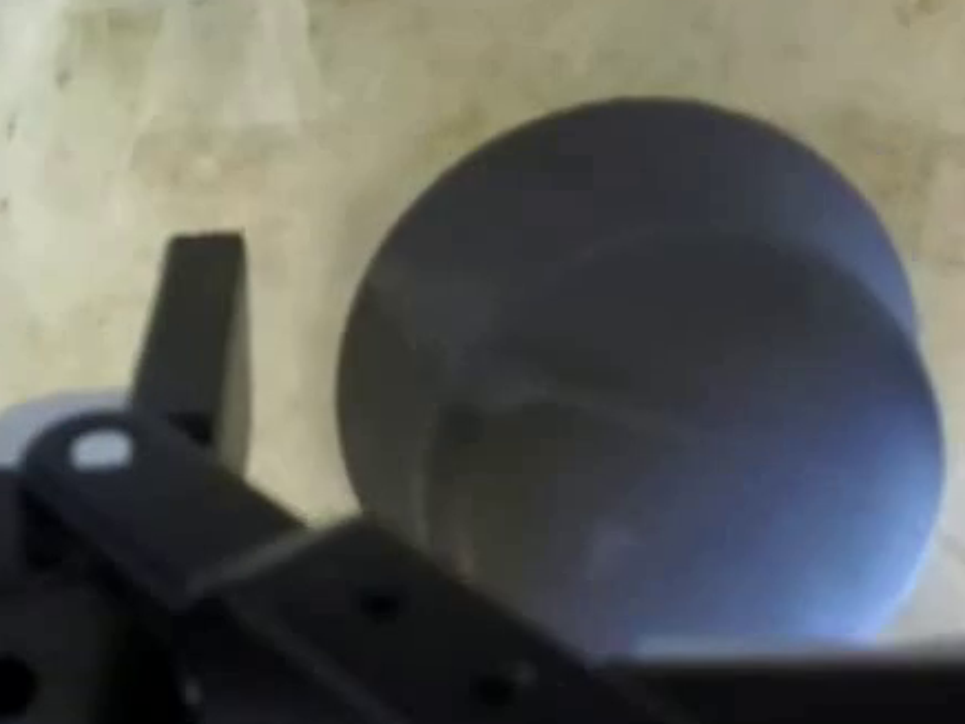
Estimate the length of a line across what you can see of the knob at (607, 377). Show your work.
True size ≈ 6.1 cm
Opposite edges: (337, 382), (928, 372)
Apparent size = √((928 - 337)² + (382 - 372)²) = 591 px
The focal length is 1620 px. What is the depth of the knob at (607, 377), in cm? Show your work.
Distance = focal length · true size / apparent size = 1620 · 6.1 / 591 = 16.7 cm
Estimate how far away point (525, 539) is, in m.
0.159
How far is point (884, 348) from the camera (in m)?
0.164
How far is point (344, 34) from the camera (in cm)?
26.5
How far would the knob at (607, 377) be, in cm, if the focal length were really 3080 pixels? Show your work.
Distance = focal length · true size / apparent size = 3080 · 6.1 / 591 = 31.8 cm
